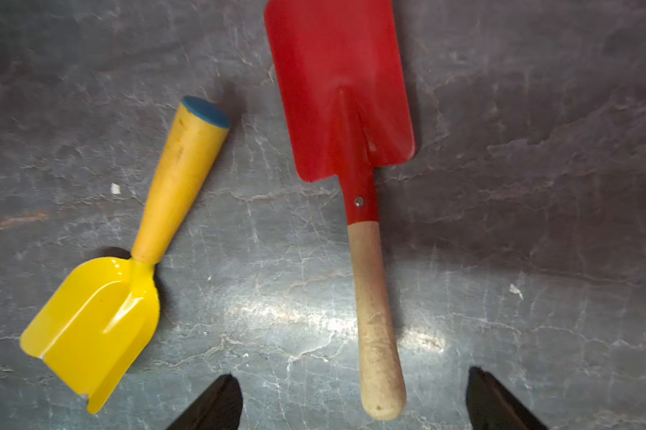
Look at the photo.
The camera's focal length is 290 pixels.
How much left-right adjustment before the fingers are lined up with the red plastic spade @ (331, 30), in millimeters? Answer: 12 to the left
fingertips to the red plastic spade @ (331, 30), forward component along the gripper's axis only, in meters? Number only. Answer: 0.117
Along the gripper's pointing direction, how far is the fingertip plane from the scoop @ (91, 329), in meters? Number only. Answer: 0.085
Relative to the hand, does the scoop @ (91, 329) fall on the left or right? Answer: left
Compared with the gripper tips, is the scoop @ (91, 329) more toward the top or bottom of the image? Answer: top
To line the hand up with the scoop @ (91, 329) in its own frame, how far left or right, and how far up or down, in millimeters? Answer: 179 to the left; 61 down
